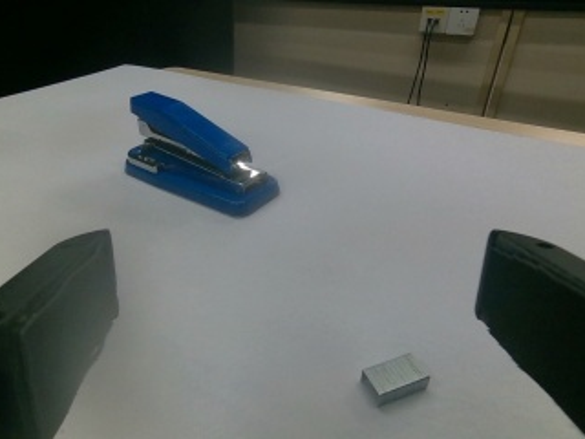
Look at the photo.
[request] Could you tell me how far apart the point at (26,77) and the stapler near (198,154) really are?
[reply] About 29.3 inches apart.
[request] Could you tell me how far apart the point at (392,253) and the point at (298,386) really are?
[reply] About 4.2 inches apart.
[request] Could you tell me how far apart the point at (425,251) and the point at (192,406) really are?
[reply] About 6.2 inches apart.
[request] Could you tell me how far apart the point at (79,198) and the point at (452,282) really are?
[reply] About 10.3 inches apart.
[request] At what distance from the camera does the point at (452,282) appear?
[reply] 8.7 inches, roughly.
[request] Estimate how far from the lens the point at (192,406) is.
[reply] Its depth is about 6.2 inches.
